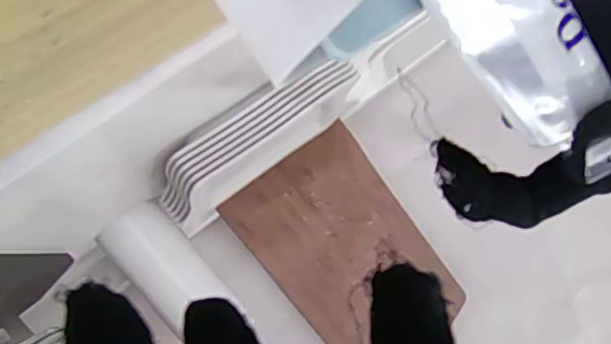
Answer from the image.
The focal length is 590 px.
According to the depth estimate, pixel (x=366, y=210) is 627 millimeters from the camera.
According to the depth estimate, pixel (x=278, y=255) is 600 millimeters from the camera.
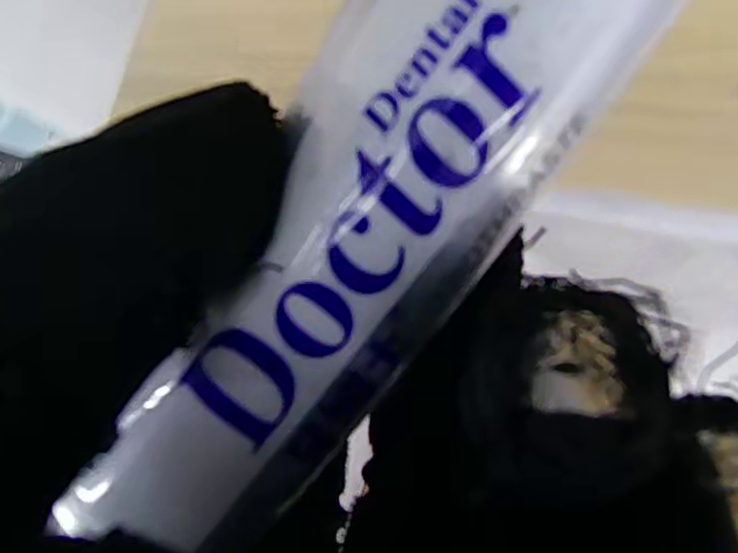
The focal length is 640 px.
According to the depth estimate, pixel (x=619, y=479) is 64 millimeters from the camera.
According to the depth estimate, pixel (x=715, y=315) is 429 millimeters from the camera.
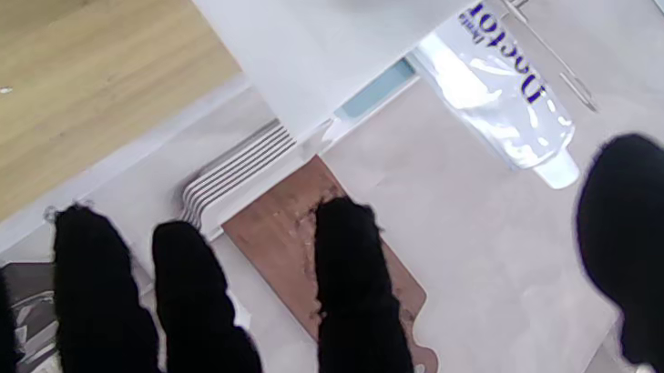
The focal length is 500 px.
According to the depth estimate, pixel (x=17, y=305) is 491 millimeters from the camera.
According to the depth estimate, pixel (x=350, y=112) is 206 millimeters from the camera.
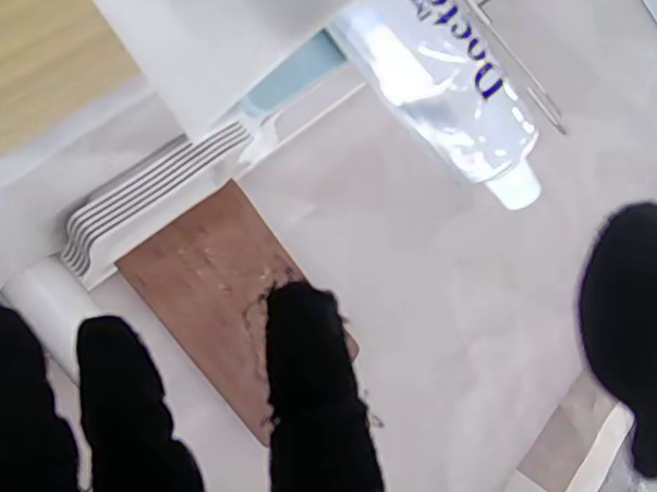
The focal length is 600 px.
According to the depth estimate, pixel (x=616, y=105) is 1051 millimeters from the camera.
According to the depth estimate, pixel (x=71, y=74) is 422 millimeters from the camera.
